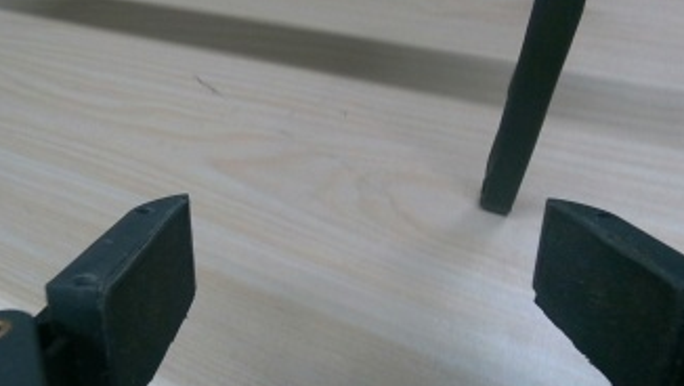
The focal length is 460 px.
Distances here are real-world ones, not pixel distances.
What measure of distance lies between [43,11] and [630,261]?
423 millimetres

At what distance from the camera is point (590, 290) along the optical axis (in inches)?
3.26

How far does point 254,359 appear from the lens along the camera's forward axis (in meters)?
0.162

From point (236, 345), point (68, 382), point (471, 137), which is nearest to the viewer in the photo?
point (68, 382)

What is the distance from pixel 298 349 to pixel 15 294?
12.2cm

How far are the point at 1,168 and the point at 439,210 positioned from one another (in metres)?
0.227

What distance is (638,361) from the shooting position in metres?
0.073

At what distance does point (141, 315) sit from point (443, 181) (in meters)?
0.162

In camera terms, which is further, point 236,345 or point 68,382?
point 236,345

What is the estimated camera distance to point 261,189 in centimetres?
21.4

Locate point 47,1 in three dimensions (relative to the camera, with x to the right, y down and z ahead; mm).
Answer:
(-240, -157, 358)

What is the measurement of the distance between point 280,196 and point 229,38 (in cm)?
14.7

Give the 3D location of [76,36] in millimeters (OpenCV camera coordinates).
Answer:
(-190, -112, 317)

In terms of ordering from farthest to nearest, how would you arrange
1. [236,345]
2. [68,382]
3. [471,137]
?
[471,137]
[236,345]
[68,382]

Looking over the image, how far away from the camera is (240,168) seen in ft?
0.733

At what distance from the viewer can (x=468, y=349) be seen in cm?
16.1

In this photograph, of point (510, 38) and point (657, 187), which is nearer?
point (657, 187)

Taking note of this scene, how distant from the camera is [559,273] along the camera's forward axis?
3.59 inches

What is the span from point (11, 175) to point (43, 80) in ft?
0.283

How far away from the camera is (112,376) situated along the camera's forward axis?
6.4 centimetres

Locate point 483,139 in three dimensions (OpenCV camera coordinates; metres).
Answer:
(0.069, -0.026, 0.227)

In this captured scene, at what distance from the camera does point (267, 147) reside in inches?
9.13

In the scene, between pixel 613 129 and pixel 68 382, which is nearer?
pixel 68 382
